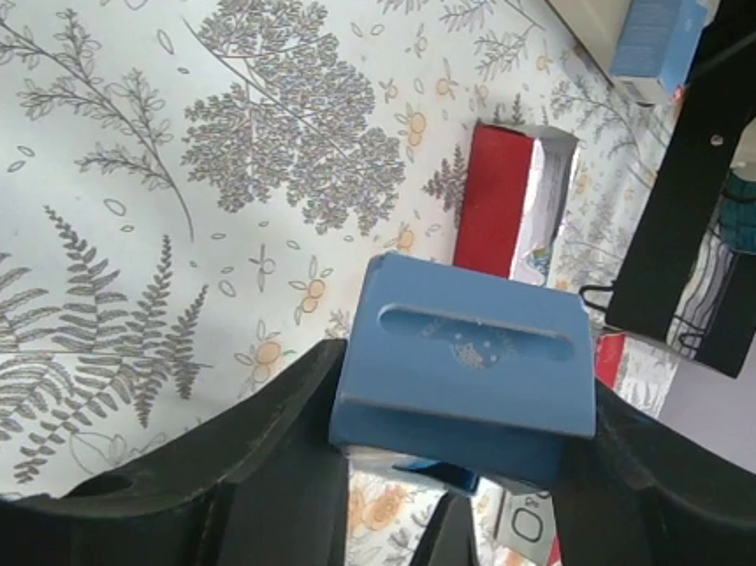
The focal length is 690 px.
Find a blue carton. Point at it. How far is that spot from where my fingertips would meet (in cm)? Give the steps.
Where the fingertips would meet: at (442, 360), depth: about 14.9 cm
Blue carton: at (468, 371), depth: about 10.8 cm
Ahead = object depth - fingertip depth = 10.8 - 14.9 = -4.1 cm
Right of the fingertips: about 0.4 cm
Down from the fingertips: about -0.3 cm
Total distance = sqrt(ahead^2 + right^2 + down^2) = sqrt((-4.1)^2 + 0.4^2 + (-0.3)^2) = 4.1 cm
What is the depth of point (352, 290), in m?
0.340
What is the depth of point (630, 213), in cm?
56.4
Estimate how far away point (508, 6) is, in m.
0.369
